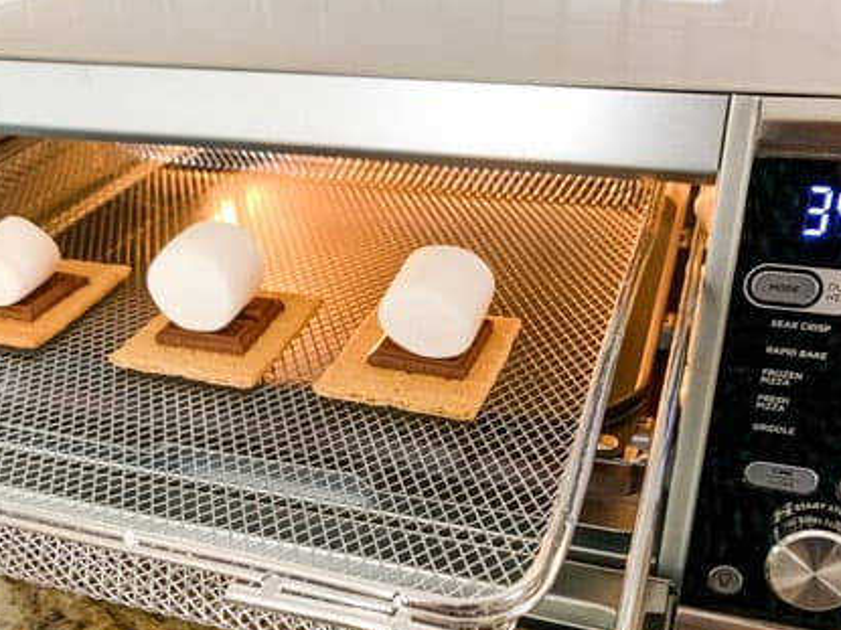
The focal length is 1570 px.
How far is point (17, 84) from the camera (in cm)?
58.0
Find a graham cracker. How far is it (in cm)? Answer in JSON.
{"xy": [39, 325], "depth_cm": 65.1}
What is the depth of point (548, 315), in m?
0.658
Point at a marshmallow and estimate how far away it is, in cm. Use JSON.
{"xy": [205, 276], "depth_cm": 61.5}
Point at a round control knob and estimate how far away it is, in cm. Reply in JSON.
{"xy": [815, 562], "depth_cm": 55.6}
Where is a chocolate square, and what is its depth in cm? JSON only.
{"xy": [227, 333], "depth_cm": 63.2}
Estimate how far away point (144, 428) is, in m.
0.600
